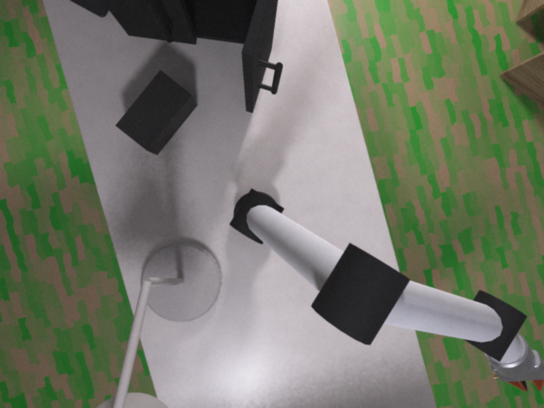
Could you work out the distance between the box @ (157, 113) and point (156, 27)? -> Approx. 15.9cm.
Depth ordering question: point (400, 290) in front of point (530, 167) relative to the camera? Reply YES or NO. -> YES.
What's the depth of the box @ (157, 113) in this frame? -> Approx. 72.3cm.
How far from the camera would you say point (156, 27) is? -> Approx. 73.7cm.
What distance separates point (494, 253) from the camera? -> Approx. 149.0cm.
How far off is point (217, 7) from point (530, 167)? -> Approx. 128.2cm.
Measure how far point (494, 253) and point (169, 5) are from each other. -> Approx. 138.0cm.
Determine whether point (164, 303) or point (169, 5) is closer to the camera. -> Point (169, 5).
